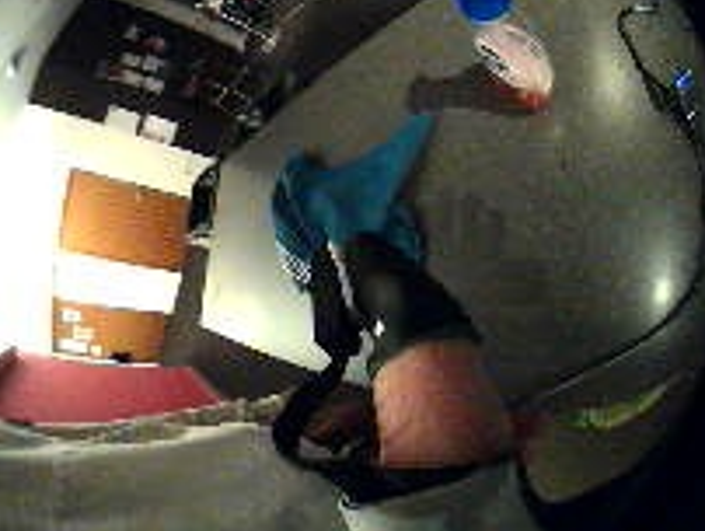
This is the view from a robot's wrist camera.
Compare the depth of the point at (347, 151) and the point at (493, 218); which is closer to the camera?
The point at (493, 218).
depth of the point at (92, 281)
Approx. 117.7 in.
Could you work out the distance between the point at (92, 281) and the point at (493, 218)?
Approx. 195.3 in.
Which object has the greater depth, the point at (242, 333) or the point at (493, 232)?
The point at (242, 333).
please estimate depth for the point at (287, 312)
Approx. 22.4 in.
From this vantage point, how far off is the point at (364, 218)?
Approx. 17.6 in.
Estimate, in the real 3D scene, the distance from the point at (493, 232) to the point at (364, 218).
Approx. 7.8 in.
